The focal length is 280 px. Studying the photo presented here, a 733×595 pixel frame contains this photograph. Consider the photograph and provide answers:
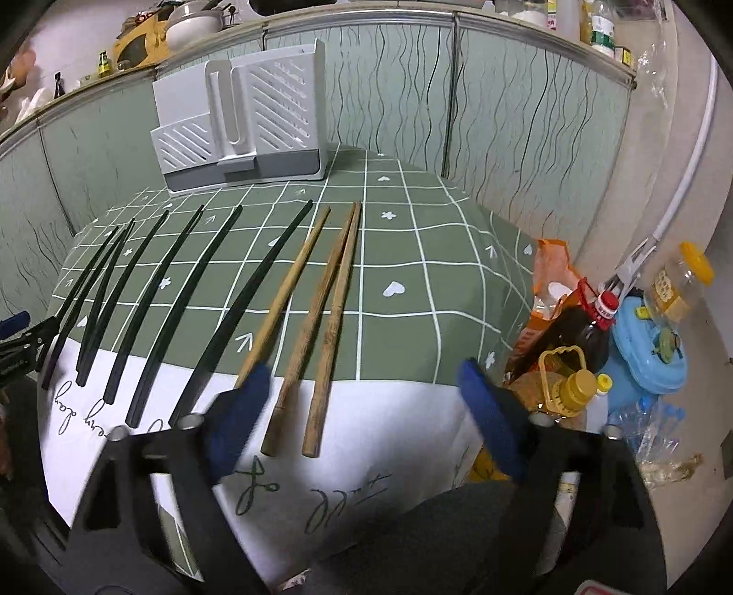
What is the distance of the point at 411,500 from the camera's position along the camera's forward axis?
0.13 metres

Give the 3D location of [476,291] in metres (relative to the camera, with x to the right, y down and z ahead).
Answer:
(0.085, -0.001, 0.201)

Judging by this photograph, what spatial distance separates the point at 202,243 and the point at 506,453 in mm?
281

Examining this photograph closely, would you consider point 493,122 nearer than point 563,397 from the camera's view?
No

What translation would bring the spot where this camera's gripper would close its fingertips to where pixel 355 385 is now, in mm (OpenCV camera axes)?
(-6, 13, 16)

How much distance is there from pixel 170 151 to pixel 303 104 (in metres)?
0.20

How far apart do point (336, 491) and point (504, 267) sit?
0.23 metres

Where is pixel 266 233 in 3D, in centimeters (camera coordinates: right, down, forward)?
(-9.0, -5.5, 24.6)

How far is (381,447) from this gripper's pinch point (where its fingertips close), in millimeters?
44

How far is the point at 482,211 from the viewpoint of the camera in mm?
274

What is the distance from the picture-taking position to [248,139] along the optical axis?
291 millimetres

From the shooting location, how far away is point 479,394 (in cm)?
9.1

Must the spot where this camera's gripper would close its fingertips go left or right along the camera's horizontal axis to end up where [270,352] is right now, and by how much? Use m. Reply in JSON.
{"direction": "left", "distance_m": 0.057}

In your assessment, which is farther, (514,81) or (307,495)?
(514,81)

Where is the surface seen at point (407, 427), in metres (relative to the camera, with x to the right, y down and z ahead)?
(0.024, 0.074, 0.140)

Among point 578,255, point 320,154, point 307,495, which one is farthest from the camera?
point 578,255

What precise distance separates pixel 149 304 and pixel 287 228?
0.14 m

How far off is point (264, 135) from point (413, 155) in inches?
16.44

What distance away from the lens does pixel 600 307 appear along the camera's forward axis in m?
0.36

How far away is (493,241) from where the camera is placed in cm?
25.0

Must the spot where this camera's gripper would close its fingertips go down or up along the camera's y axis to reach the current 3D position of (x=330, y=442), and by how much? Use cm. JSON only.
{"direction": "down", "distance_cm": 3.7}

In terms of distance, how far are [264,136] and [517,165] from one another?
54.0 cm

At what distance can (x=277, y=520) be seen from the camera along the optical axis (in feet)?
0.31

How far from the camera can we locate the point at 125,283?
0.20 metres

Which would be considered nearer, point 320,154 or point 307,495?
point 307,495

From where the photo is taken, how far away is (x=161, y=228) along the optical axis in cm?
26.4

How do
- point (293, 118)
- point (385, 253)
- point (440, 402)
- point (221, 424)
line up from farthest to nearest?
point (293, 118), point (385, 253), point (440, 402), point (221, 424)
